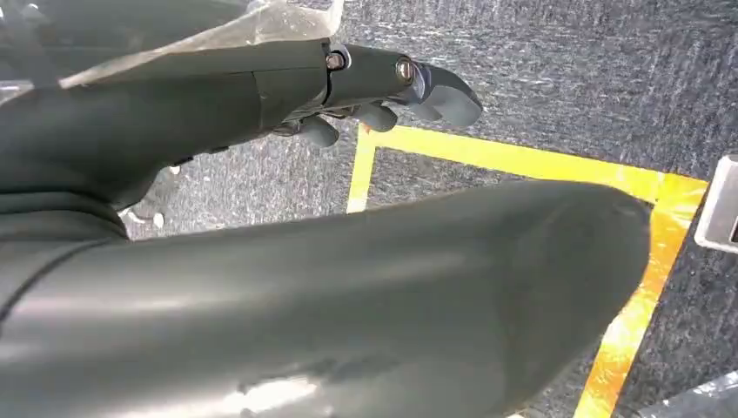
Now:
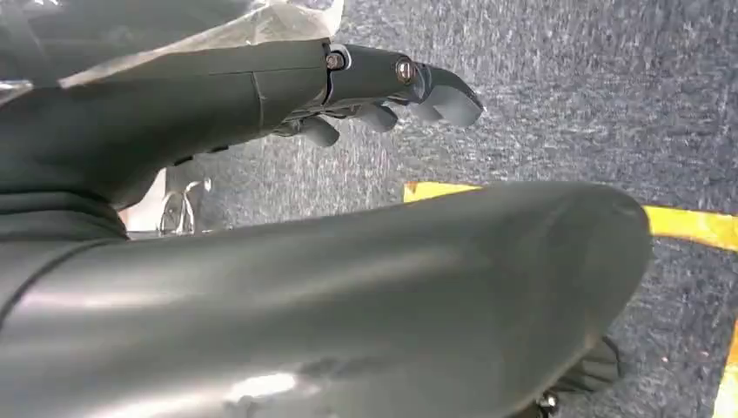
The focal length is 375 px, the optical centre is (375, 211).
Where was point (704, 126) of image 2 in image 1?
[635, 86]
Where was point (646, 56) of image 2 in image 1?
[595, 12]
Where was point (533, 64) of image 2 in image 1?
[492, 9]
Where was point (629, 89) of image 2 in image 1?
[577, 44]
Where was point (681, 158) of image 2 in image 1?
[612, 114]
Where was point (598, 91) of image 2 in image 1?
[549, 43]
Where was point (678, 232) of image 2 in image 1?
[599, 181]
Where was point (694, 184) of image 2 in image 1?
[618, 138]
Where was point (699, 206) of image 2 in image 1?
[620, 159]
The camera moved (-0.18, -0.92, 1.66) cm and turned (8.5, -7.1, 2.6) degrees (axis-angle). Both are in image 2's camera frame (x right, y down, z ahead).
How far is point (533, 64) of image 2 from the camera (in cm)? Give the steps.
Match in image 1: (492, 9)
Lens distortion: small
With the camera's turn undone = (492, 9) rotated by (-8.5, 7.1, -2.6) degrees = (527, 63)
Parallax in x = 527 - 533 = -6 px, too small to triangulate
Estimated depth ~ 56.6 cm
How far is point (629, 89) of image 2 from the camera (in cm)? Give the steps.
Match in image 1: (577, 44)
Lens distortion: small
With the camera's turn undone = (577, 44) rotated by (-8.5, 7.1, -2.6) degrees = (621, 87)
Parallax in x = 621 - 629 = -8 px, too small to triangulate
Estimated depth ~ 48.8 cm
